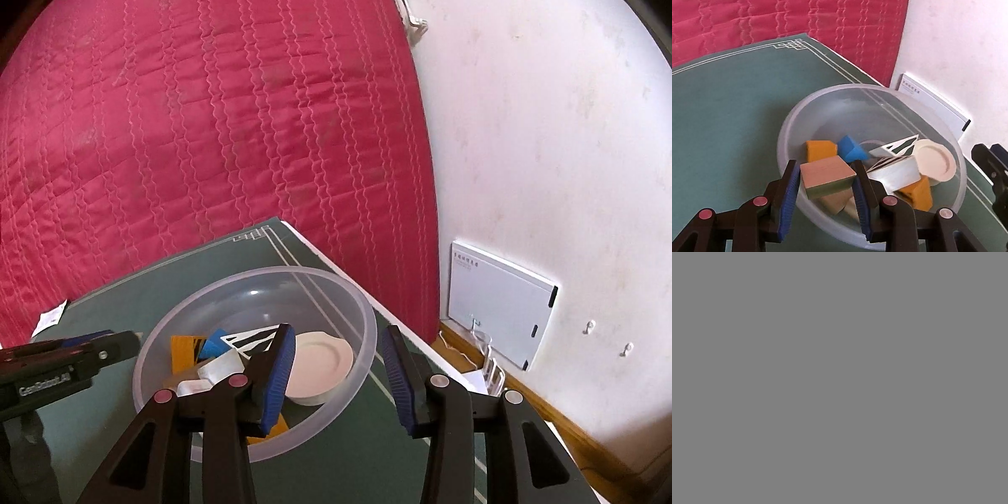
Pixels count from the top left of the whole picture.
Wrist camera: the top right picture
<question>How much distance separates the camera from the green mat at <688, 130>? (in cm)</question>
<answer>21.8</answer>
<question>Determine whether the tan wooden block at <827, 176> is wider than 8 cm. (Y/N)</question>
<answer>N</answer>
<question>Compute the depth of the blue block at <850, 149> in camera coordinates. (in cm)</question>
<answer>20.2</answer>
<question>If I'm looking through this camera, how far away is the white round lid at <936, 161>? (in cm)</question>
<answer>19.7</answer>
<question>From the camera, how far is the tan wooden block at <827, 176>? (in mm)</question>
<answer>112</answer>
